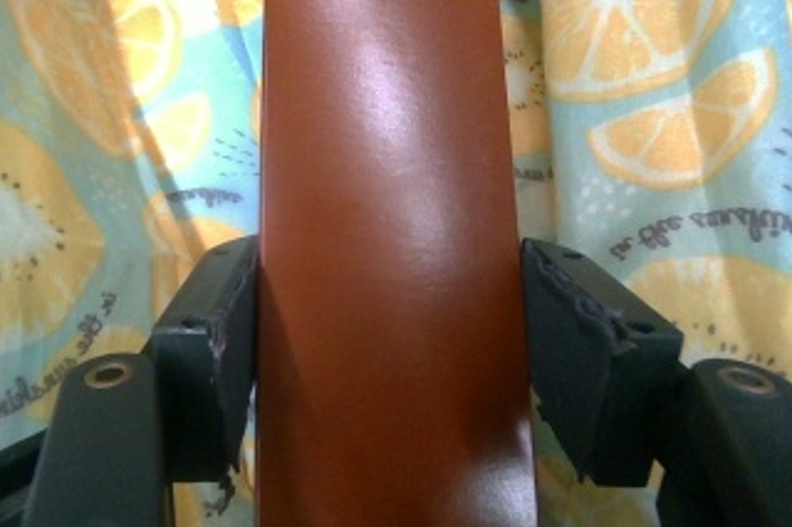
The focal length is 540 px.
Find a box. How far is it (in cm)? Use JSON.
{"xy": [387, 144], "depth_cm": 9.6}
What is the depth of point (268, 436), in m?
0.085
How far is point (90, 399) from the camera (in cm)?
6.1
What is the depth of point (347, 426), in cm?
8.6
